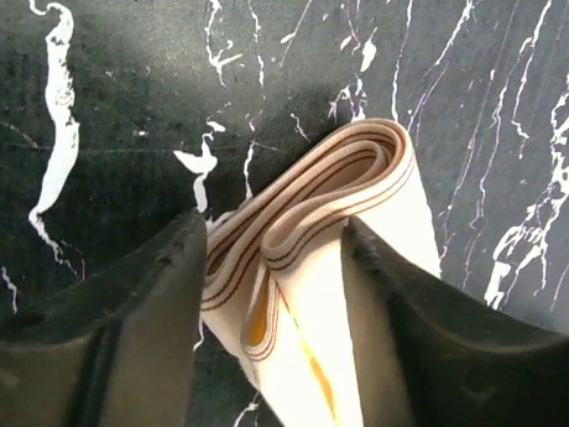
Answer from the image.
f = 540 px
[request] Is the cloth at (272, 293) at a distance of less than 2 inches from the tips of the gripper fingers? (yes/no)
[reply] Yes
